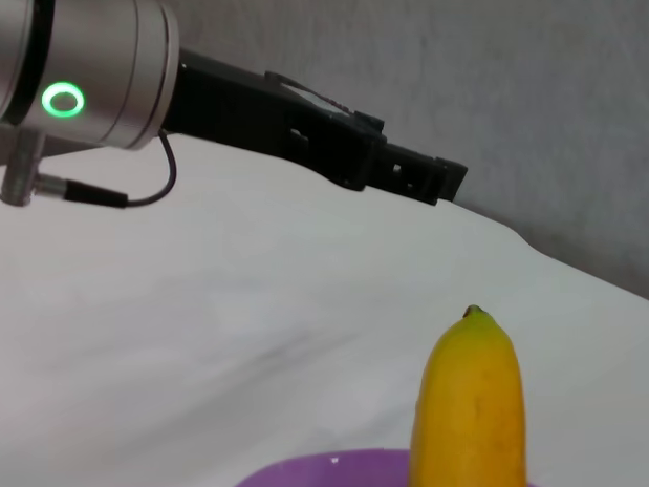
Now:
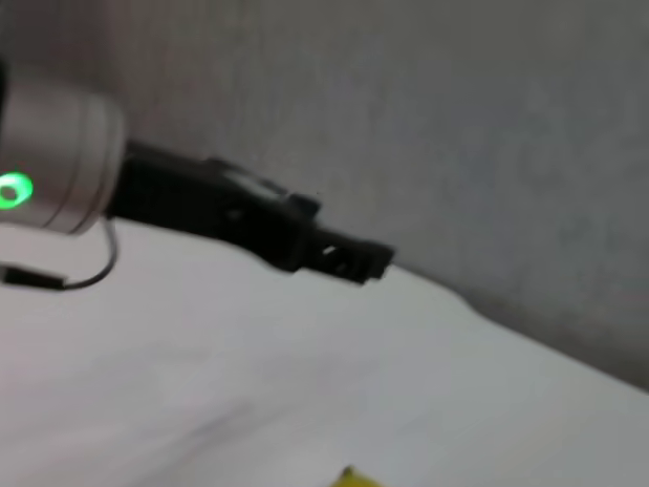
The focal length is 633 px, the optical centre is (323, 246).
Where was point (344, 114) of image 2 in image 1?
[400, 37]
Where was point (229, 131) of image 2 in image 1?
[279, 57]
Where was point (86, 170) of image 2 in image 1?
[141, 79]
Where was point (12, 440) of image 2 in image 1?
[72, 356]
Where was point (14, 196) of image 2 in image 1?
[69, 106]
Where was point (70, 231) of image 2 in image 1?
[129, 145]
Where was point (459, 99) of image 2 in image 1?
[526, 18]
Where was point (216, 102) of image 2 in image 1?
[266, 25]
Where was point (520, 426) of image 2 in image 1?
[576, 362]
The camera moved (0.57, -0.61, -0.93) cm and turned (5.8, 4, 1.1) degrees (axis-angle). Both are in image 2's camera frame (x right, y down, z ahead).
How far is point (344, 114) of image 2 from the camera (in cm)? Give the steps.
In image 1: (400, 37)
Lens distortion: small
With the camera's turn undone = (400, 37) rotated by (-5.8, -4, -1.1) degrees = (351, 106)
Shift in y = 106 − 114 = -8 px, too small to triangulate
Depth by eye ≈ 69.7 cm
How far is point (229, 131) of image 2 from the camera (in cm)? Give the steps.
In image 1: (279, 57)
Lens distortion: small
With the camera's turn undone = (279, 57) rotated by (-5.8, -4, -1.1) degrees = (233, 125)
Shift in y = 125 − 131 = -6 px, too small to triangulate
Depth by eye ≈ 83.2 cm
